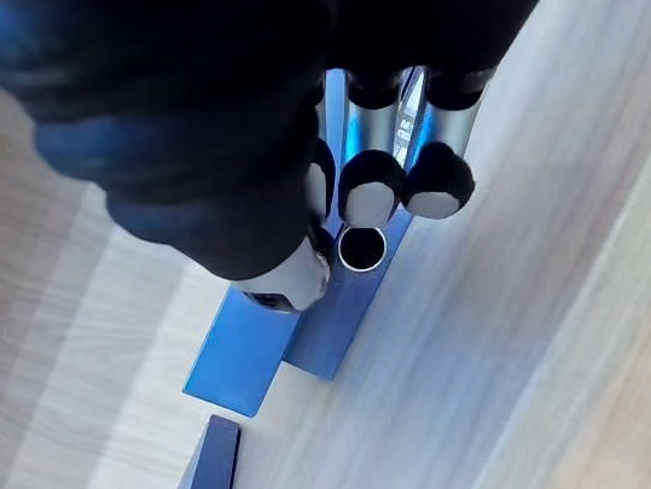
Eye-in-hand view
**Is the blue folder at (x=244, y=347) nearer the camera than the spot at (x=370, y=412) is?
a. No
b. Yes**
a

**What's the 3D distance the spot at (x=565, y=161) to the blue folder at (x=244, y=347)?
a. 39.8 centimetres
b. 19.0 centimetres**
b

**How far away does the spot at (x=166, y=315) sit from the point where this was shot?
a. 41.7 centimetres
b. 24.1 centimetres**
a

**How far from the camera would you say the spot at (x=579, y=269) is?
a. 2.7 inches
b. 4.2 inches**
b

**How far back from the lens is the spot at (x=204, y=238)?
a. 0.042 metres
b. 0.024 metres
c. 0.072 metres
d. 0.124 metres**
c

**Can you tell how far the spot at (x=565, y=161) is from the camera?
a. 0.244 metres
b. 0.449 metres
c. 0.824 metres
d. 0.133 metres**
d

